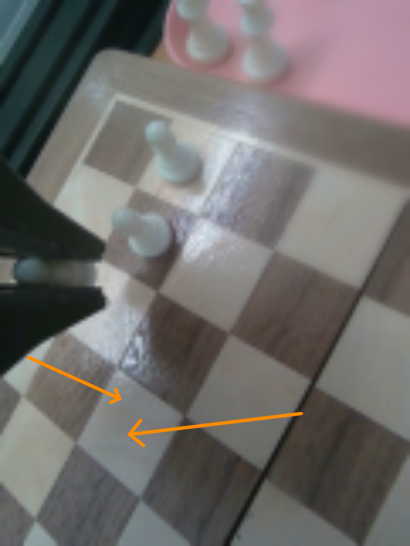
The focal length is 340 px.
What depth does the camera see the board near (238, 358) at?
10.7cm
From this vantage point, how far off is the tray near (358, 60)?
13.5cm
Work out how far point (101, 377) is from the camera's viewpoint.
12.0cm
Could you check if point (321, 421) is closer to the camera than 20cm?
Yes
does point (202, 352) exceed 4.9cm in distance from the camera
Yes
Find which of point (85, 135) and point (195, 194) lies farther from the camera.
Point (85, 135)
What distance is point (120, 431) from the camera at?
11.4cm
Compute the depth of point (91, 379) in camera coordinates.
12.1cm
